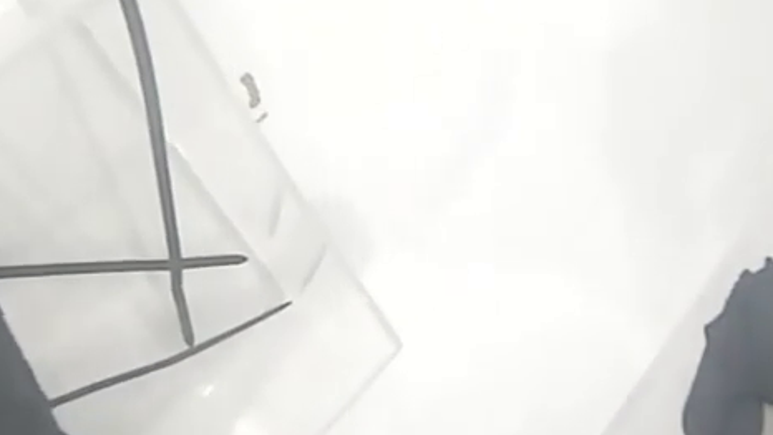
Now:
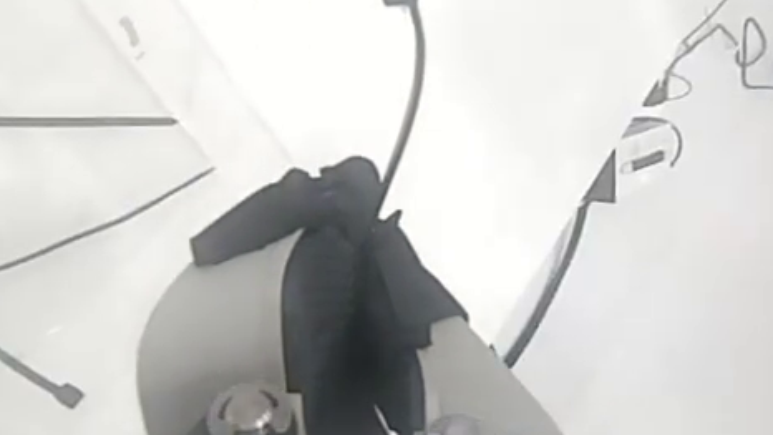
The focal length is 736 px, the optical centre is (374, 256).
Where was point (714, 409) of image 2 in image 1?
hidden
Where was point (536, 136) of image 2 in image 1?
[677, 205]
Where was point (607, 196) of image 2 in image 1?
hidden
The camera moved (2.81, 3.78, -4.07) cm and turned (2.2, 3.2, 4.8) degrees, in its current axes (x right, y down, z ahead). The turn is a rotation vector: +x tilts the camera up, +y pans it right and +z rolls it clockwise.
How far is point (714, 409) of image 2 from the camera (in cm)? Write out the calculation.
In image 1: hidden, so can't triangulate
Depth by eye ≈ 222.6 cm
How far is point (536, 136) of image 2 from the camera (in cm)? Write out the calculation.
In image 1: (677, 205)
Lens distortion: small
With the camera's turn undone = (677, 205) rotated by (-2.2, -3.2, -4.8) degrees = (625, 211)
Disparity in x = 625 − 536 = 89 px
Pixels from centre = 625 − 374 = 251 px
Depth = (focal length × move right − pixels from centre × move ahead) ÷ disparity = (736 × 2.81 − 251 × (-4.07)) ÷ 89 = (2068.16 − (-1021.57)) ÷ 89 = 3089.73 ÷ 89 = 34.7 cm
